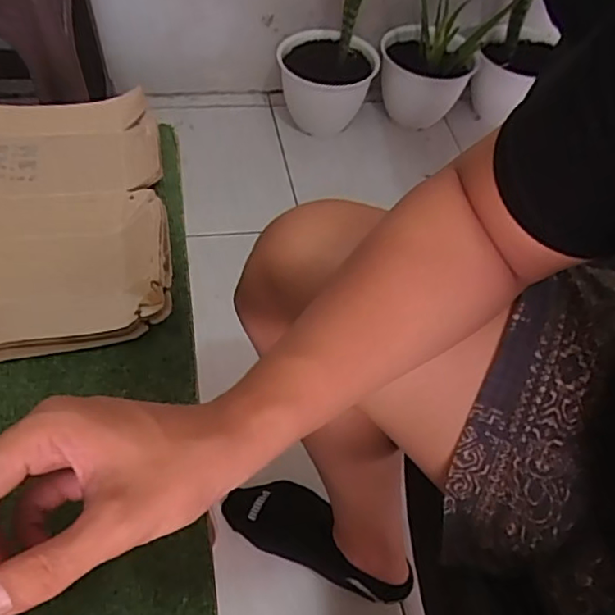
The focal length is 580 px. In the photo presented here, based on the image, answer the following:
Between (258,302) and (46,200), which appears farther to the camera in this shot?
(46,200)

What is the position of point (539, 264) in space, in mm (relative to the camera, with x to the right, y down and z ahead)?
(153, -26, 402)

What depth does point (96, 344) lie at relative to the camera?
439 mm

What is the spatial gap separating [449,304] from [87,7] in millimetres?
1098

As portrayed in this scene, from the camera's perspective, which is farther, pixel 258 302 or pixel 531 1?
pixel 531 1

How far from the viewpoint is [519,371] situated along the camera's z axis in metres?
0.442

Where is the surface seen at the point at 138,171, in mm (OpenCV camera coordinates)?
(-159, -124, 552)

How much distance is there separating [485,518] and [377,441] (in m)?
0.149

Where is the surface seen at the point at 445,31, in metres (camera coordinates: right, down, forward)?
(0.275, -0.548, 1.260)

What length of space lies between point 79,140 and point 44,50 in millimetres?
481

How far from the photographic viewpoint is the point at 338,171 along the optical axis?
138.4 cm

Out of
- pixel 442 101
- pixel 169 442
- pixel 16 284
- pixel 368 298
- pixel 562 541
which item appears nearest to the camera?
pixel 169 442

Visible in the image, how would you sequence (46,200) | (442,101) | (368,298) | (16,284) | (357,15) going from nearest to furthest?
(368,298) → (16,284) → (46,200) → (357,15) → (442,101)

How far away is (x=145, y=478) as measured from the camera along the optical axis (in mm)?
248

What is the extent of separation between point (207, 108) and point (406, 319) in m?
1.152

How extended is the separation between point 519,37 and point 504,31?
40mm

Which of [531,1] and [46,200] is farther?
[531,1]

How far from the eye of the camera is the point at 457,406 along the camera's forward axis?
457 millimetres

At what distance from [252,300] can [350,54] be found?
951 mm

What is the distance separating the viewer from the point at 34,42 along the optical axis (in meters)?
0.935

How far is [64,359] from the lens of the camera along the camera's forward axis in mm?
436

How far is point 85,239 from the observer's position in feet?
1.658

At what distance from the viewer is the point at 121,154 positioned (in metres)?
0.574
